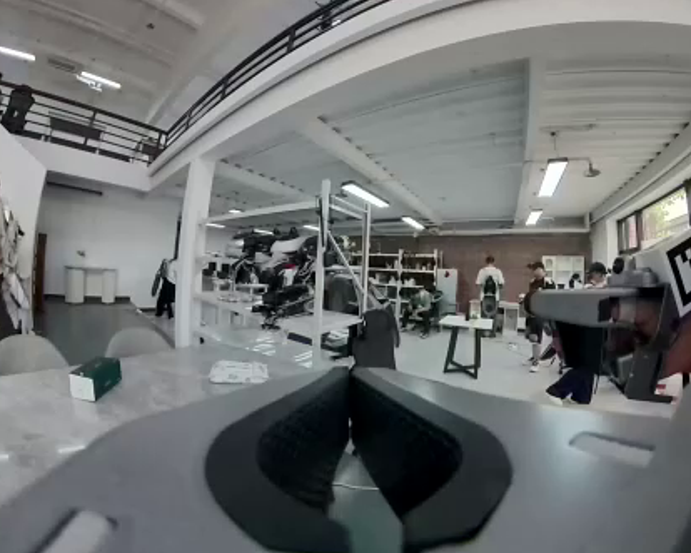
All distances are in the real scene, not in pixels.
The distance separating point x=166, y=154 and point x=282, y=112 is roughly 2.95 m.
The distance separating point x=483, y=146 and point x=249, y=59 is roughly 3.19 m.
The distance separating point x=504, y=266 and point x=486, y=101 is roughly 4.00 m.
The distance between the lens and point x=486, y=101 is 1.75 m.
Comparing point x=282, y=112 and point x=483, y=146, the more distant object is point x=483, y=146.
Depth-wise, point x=504, y=266 exceeds point x=373, y=129 by 2.37 m.
Point x=166, y=154 is more remote from the camera than point x=249, y=59 by 0.89 m.
